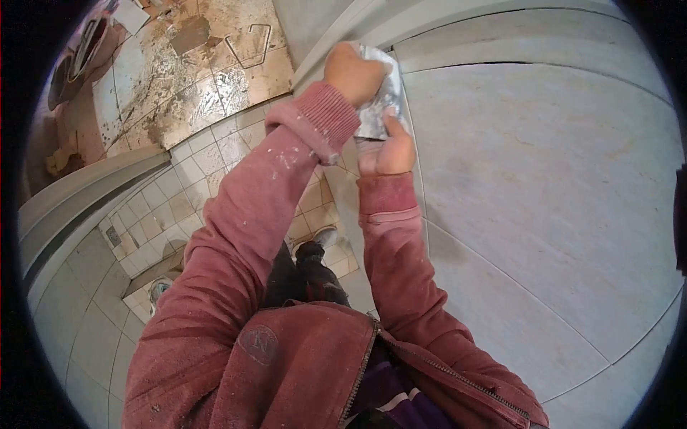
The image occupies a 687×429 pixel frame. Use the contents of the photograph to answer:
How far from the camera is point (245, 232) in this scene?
192mm

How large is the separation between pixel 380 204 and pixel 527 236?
175mm

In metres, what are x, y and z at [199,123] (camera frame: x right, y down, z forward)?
(-0.639, -0.397, 0.677)

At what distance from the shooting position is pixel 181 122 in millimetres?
635

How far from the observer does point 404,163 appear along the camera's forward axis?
0.246 metres

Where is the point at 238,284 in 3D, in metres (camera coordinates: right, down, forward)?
(-0.106, 0.060, 0.174)

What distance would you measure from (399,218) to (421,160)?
122 millimetres

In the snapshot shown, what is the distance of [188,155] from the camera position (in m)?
0.752

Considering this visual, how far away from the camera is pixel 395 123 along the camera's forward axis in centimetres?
24.7

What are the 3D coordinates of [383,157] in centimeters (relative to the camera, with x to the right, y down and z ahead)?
(3.4, -7.2, 24.6)

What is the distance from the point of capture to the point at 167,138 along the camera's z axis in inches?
24.74

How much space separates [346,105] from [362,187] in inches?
4.00

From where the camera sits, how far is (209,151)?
0.793 meters

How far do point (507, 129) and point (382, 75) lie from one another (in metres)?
0.140

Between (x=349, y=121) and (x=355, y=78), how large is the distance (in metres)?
0.047

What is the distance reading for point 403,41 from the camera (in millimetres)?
208

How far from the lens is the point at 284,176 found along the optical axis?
19.8cm

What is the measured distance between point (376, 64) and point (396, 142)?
3.69 inches
